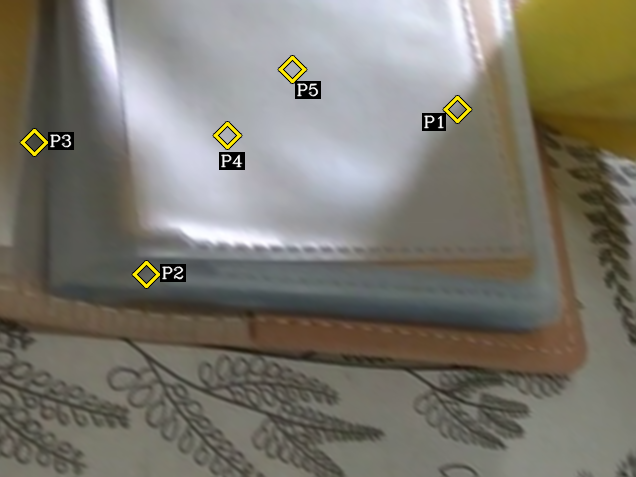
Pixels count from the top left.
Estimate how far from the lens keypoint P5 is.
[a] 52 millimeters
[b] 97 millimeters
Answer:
b
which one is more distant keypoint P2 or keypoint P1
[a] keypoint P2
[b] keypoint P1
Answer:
b
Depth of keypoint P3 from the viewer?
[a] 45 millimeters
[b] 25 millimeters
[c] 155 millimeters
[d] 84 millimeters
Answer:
d
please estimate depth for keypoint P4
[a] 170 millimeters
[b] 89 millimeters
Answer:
b
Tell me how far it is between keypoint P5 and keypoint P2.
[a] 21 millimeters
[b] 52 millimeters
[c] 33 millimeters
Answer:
c
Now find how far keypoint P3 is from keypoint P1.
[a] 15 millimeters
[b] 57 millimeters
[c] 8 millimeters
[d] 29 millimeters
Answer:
b
